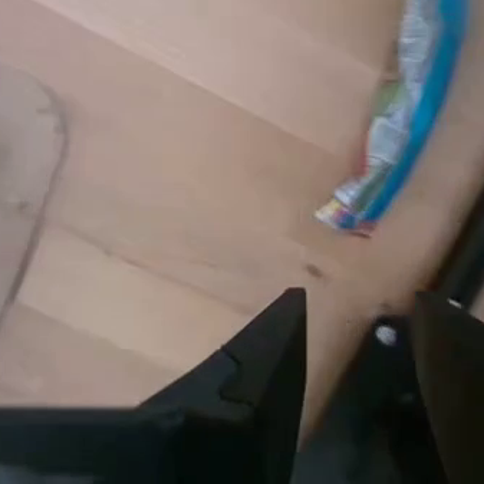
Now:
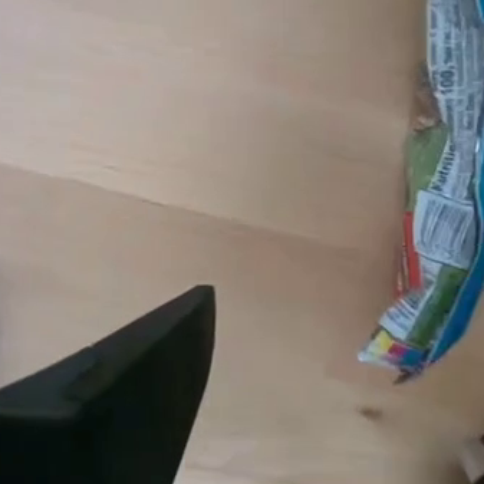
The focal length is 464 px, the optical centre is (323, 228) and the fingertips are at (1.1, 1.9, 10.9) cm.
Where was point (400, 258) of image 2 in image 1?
[356, 155]
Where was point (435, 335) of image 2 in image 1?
[365, 207]
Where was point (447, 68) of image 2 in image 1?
[411, 41]
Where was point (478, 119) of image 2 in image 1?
[422, 77]
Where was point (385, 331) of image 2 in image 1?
[336, 198]
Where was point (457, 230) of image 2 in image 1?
[394, 142]
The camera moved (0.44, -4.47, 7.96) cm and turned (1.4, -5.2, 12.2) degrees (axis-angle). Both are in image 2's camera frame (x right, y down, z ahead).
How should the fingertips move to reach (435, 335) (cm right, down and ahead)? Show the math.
In image 1: (365, 207)
Lens distortion: small
With the camera's turn undone = (365, 207) rotated by (-1.4, 5.2, -12.2) degrees = (403, 205)
Shift in y = 205 - 335 = -130 px
Pixels from centre = 205 - 228 = -23 px
Depth = (focal length * move down - pixels from centre * move ahead) / shift = (464 * (-4.47) - (-23) * 7.96) / (-130) = (-2074.08 - (-183.08)) / (-130) = -1891 / (-130) = 14.5 cm
Right of the camera = (x - centre x) * depth / focal length = (435 - 323) * 14.5 / 464 = 3.5 cm
Down from the camera = (y - centre y) * depth / focal length = (335 - 228) * 14.5 / 464 = 3.3 cm
From the fingertips = (right, down, depth) - fingertips = (3.5, 3.3, 14.5) - (1.1, 1.9, 10.9) = (2.4, 1.4, 3.6) cm
Between the fingers? no
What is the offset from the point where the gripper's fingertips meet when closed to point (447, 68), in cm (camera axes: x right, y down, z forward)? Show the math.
In image 1: (411, 41)
Lens distortion: small
With the camera's turn undone = (411, 41) rotated by (-1.4, 5.2, -12.2) degrees = (413, 32)
Shift in y = 32 - 68 = -36 px
Pixels from centre = 32 - 228 = -196 px
Depth = (focal length * move down - pixels from centre * move ahead) / shift = (464 * (-4.47) - (-196) * 7.96) / (-36) = (-2074.08 - (-1560.16)) / (-36) = -513.92 / (-36) = 14.3 cm
Right of the camera = (x - centre x) * depth / focal length = (447 - 323) * 14.3 / 464 = 3.8 cm
Down from the camera = (y - centre y) * depth / focal length = (68 - 228) * 14.3 / 464 = -4.9 cm
From the fingertips = (right, down, depth) - fingertips = (3.8, -4.9, 14.3) - (1.1, 1.9, 10.9) = (2.7, -6.8, 3.4) cm
Between the fingers? no
